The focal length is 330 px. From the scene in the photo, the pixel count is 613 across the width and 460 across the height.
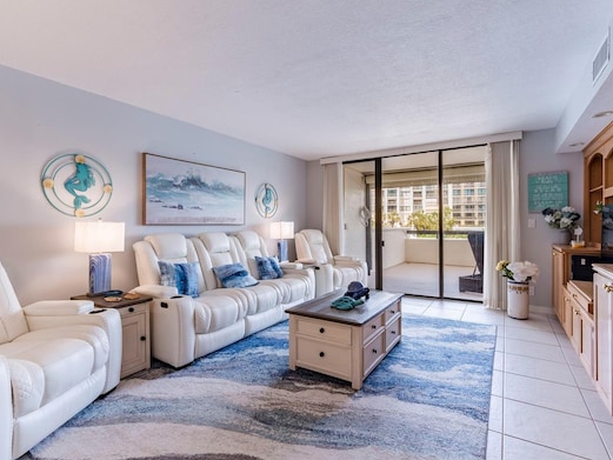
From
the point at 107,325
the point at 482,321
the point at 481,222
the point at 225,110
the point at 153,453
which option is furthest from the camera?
the point at 481,222

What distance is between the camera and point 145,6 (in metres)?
1.71

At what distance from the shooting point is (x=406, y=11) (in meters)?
1.81

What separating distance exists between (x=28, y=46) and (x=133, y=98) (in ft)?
3.08

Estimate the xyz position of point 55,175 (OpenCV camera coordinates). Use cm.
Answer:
(-210, -45, 263)

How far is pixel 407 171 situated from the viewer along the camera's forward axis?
5363 mm

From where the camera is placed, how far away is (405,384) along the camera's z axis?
7.92ft

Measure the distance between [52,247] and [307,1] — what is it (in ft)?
8.80

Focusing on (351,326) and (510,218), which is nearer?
(351,326)

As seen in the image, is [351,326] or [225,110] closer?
[351,326]

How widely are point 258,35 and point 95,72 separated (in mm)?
1415

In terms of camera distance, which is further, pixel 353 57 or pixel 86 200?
pixel 86 200

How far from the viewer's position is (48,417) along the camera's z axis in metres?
1.67

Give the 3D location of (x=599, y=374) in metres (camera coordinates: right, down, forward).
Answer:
(1.91, 0.94, 2.24)

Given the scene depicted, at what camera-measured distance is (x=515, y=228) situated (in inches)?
172

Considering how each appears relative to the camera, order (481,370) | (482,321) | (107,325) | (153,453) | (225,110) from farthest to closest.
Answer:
1. (482,321)
2. (225,110)
3. (481,370)
4. (107,325)
5. (153,453)

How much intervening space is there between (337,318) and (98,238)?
1.98m

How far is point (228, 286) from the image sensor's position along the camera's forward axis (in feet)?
11.4

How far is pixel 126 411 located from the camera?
2.02 m

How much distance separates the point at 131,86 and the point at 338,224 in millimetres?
3785

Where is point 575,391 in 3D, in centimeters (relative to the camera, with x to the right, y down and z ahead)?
(186, 111, 237)

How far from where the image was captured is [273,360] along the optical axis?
278 centimetres

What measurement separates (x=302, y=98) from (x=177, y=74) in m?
1.12
